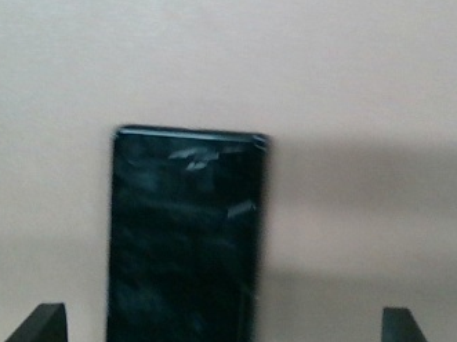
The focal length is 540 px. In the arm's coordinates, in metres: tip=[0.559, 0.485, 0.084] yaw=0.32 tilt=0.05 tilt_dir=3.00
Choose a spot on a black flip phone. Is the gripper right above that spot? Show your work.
Black flip phone: at (188, 186)
Spot straight below the gripper: (247, 239)
Gap right in the picture ≈ -0.028 m
Gap up in the picture ≈ 0.025 m
Picture right, in the arm's axes = (cos(yaw), sin(yaw)) = (cos(0.32), sin(0.32)) = (0.949, 0.315)
Picture up, in the arm's axes = (-sin(yaw), cos(yaw)) = (-0.315, 0.949)
Move = gap right × picture right + gap up × picture up = -0.028 × (0.949, 0.315) + 0.025 × (-0.315, 0.949) = (-0.034, 0.015) m
New position = tip + move = (0.559, 0.485) + (-0.034, 0.015) = (0.525, 0.500) m
Length of the move = √((-0.034)² + 0.015²) = 0.037 m
Lined up (within 0.02 m)? 0.037 ≥ 0.02, so no
